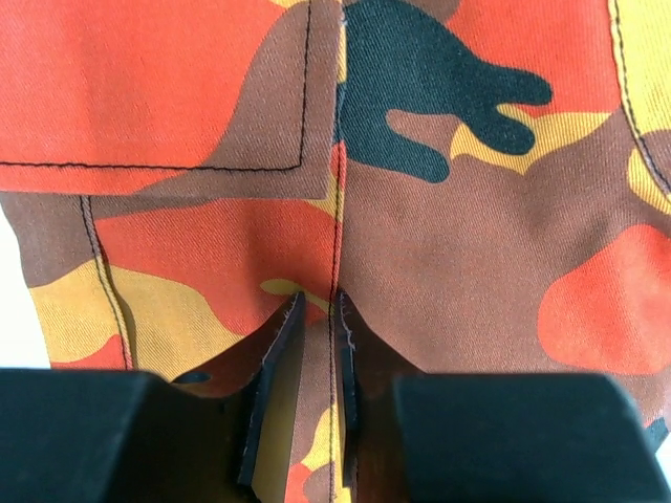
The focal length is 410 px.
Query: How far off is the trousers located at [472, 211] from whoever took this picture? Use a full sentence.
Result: The camera is separated from the trousers located at [472, 211] by 12.3 cm.
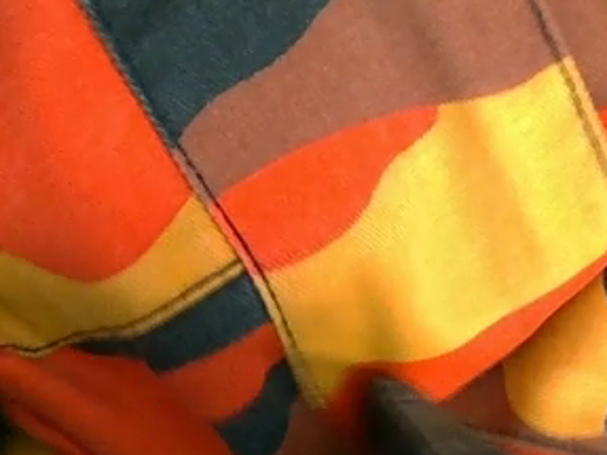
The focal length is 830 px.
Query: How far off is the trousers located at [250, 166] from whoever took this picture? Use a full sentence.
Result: The camera is separated from the trousers located at [250, 166] by 12.4 cm.
